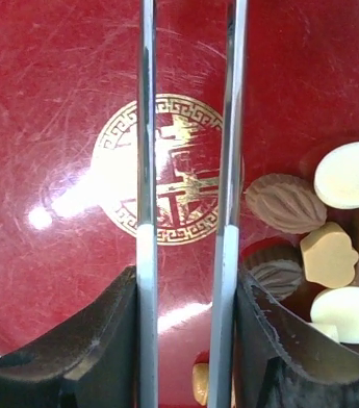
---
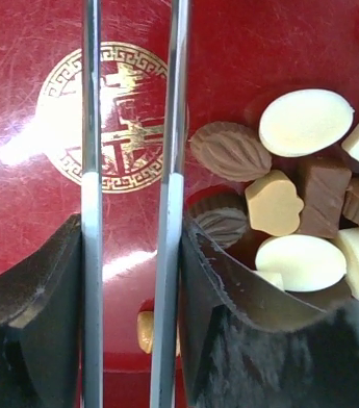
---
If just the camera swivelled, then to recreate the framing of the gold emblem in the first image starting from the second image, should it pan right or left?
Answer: left
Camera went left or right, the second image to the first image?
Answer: left
